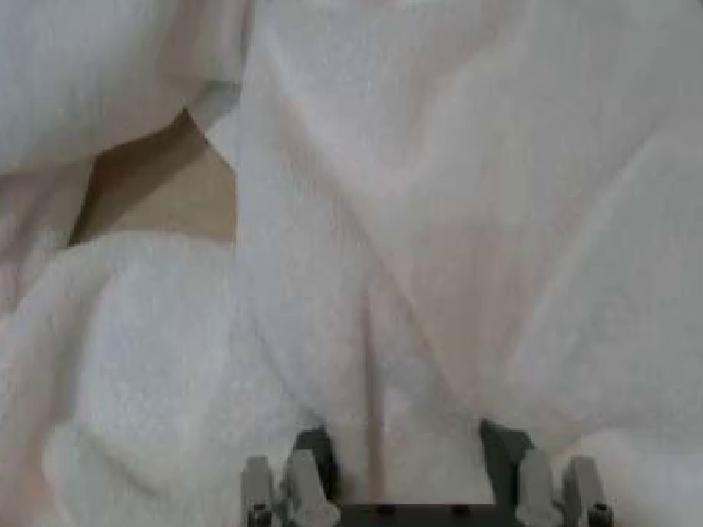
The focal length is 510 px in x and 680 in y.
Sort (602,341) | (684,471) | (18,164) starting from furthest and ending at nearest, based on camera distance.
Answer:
(18,164)
(602,341)
(684,471)

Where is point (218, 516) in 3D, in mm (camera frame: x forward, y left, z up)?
(221, 56, -82)

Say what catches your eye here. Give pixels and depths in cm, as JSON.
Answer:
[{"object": "towel", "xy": [504, 179], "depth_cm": 24.1}]

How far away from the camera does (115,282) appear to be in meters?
0.265

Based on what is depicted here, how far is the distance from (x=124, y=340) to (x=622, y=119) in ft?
0.840

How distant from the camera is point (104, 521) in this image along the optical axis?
0.225m

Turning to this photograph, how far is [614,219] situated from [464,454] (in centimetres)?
10.4

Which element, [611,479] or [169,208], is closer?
[611,479]

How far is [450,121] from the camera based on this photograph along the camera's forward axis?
0.258m

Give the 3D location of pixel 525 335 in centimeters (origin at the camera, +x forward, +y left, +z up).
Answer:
(21.7, -7.7, -2.4)

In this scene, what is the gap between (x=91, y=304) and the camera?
0.263m

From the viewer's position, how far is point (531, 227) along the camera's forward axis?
0.756ft

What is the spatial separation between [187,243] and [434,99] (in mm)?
140

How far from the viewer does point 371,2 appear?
0.964 feet

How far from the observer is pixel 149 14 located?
303 mm

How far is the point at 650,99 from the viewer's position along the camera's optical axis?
0.238 meters

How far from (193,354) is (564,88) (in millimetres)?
209

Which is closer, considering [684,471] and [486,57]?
[684,471]
